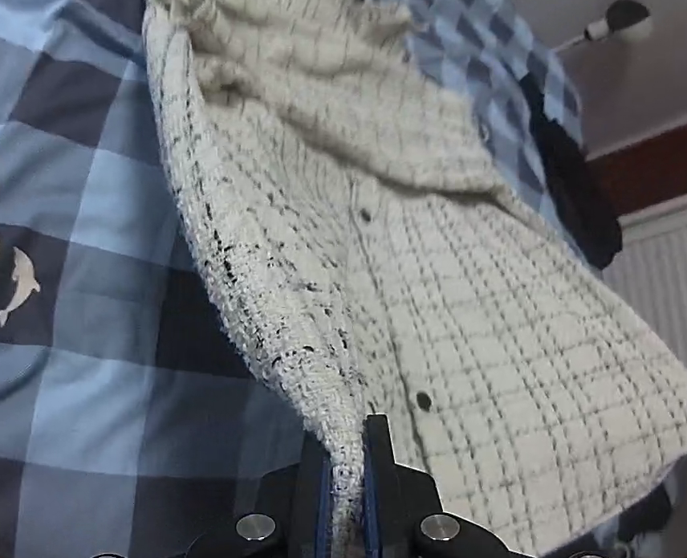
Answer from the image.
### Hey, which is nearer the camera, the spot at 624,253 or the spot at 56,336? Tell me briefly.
Looks like the spot at 56,336.

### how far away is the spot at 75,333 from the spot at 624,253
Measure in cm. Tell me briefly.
Roughly 230 cm.

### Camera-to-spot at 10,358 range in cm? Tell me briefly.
Depth: 25 cm.

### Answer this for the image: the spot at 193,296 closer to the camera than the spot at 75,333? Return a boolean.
false

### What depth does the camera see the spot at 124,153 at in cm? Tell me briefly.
33 cm, roughly.

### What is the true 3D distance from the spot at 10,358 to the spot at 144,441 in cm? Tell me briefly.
About 10 cm, straight-line.

